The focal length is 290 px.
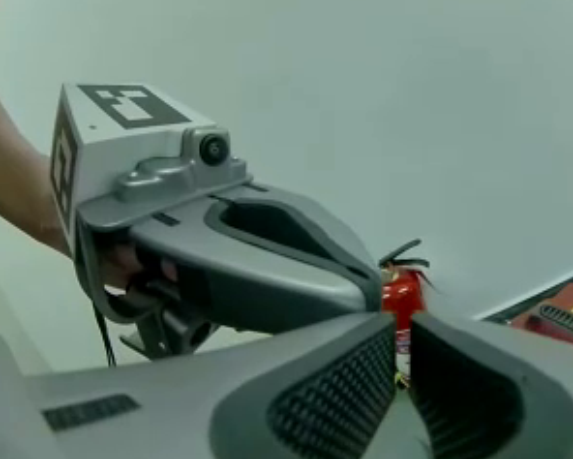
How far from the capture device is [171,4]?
1.884ft

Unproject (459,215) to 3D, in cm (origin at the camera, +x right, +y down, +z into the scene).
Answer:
(40.9, -2.1, 61.6)

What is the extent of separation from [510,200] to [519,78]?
0.308 m

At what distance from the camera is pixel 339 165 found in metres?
0.630

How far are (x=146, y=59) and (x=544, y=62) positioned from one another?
37.51 inches

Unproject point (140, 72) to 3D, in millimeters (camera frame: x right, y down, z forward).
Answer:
(-372, -348, 655)

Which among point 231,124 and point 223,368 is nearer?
point 223,368

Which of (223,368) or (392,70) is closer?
(223,368)

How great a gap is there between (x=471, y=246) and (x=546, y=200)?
0.246 meters

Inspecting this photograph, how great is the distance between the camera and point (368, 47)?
0.512 m

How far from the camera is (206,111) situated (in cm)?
65.0

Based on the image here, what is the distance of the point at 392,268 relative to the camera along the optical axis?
0.652 meters

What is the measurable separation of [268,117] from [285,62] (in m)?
0.122

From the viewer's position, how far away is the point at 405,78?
0.519 metres

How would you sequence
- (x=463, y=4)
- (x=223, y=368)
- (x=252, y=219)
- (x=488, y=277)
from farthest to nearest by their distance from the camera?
1. (x=488, y=277)
2. (x=463, y=4)
3. (x=252, y=219)
4. (x=223, y=368)

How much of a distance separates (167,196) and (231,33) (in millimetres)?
594

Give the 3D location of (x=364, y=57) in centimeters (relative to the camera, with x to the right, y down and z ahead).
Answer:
(14.3, -35.6, 52.2)

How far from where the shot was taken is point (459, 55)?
0.467 metres

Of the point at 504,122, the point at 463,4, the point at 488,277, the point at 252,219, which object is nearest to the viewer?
the point at 252,219

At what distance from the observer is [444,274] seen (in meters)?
0.691

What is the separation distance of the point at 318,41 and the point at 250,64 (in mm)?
155

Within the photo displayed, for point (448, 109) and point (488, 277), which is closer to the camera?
point (448, 109)

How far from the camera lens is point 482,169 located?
0.556 metres
